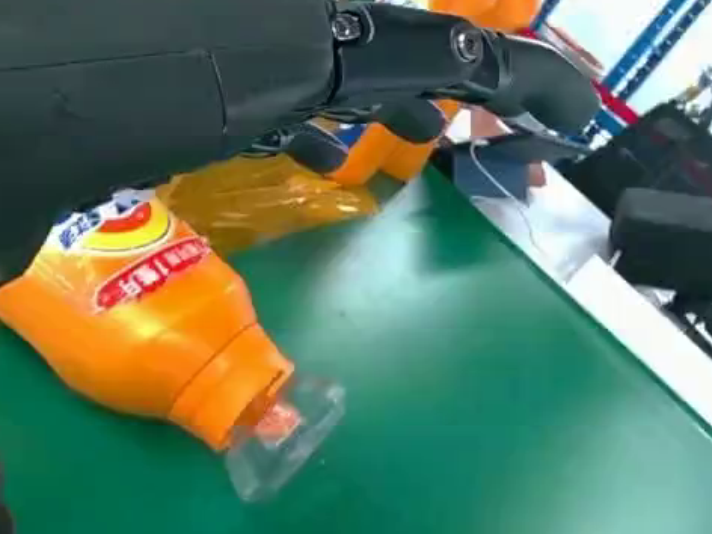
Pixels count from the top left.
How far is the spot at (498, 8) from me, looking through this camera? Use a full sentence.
The range from the camera to the spot at (498, 8) is 578 millimeters.

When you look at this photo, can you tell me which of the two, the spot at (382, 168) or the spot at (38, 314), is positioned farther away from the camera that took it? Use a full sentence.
In this photo, of the spot at (382, 168) and the spot at (38, 314), the more distant one is the spot at (382, 168).

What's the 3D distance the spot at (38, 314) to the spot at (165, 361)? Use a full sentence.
A string stretched from the spot at (38, 314) to the spot at (165, 361) would measure 57 millimeters.

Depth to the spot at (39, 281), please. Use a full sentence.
The camera depth at the spot at (39, 281) is 286 millimeters.

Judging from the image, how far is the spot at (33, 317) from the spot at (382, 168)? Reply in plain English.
Straight-line distance, the spot at (33, 317) to the spot at (382, 168): 474 millimeters.

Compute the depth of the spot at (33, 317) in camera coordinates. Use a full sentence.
The camera depth at the spot at (33, 317) is 288 millimeters.

